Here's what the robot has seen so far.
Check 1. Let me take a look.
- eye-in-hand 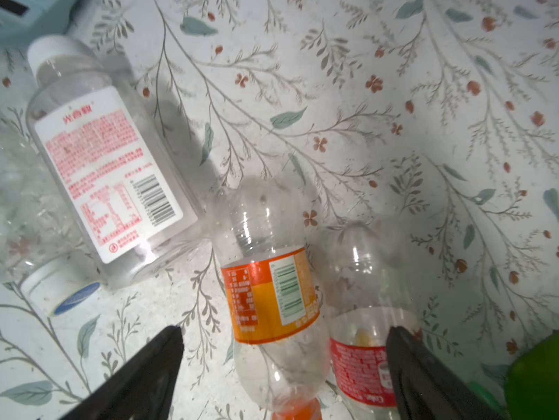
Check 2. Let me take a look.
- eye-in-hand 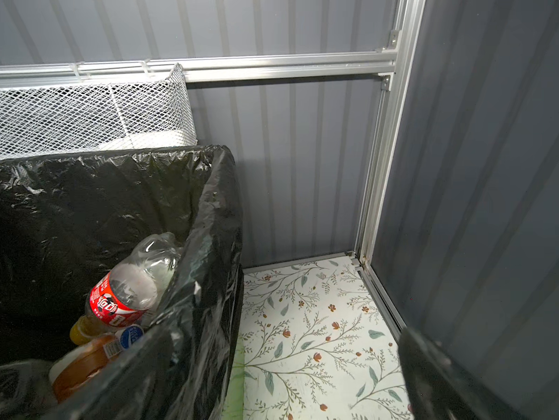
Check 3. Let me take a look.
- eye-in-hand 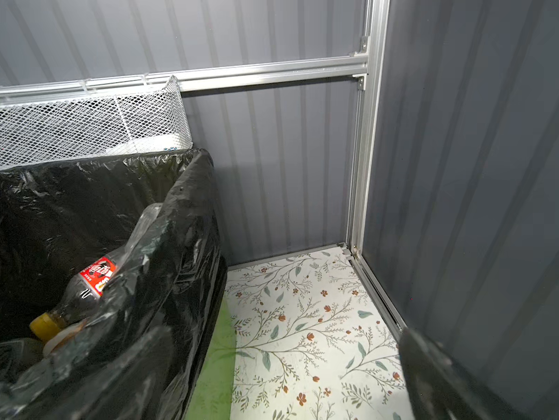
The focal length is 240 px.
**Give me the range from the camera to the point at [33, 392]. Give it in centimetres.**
9 centimetres or so.

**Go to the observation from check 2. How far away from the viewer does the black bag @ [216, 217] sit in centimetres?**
17 centimetres or so.

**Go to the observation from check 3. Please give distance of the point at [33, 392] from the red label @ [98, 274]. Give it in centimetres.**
I get 28 centimetres.

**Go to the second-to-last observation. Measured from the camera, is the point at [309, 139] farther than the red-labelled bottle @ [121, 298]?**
yep

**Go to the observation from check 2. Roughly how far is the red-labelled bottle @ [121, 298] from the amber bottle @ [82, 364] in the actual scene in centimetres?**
It's about 6 centimetres.

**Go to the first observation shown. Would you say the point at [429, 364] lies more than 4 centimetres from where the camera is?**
yep

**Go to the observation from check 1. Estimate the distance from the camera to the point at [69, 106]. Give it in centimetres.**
That's 15 centimetres.

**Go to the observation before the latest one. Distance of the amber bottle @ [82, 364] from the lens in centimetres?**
Depth: 24 centimetres.

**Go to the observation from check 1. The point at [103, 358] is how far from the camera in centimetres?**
That's 17 centimetres.

